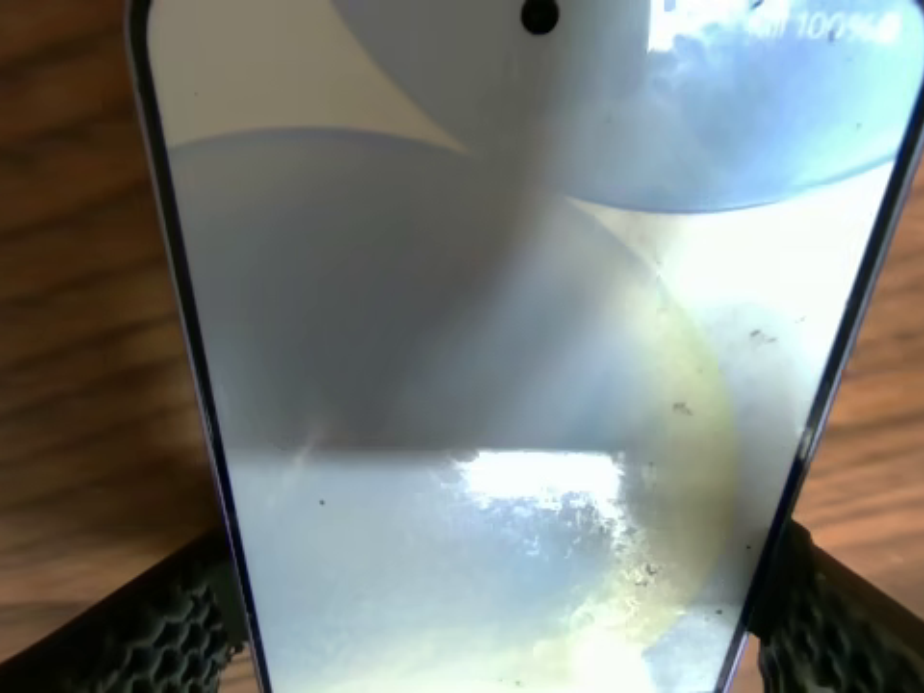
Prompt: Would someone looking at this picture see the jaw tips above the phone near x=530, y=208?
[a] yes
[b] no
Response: b

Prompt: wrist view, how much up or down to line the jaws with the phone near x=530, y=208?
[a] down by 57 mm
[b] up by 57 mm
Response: b

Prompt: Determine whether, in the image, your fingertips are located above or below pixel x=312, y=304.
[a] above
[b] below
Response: b

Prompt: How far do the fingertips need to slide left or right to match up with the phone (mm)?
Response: right by 7 mm

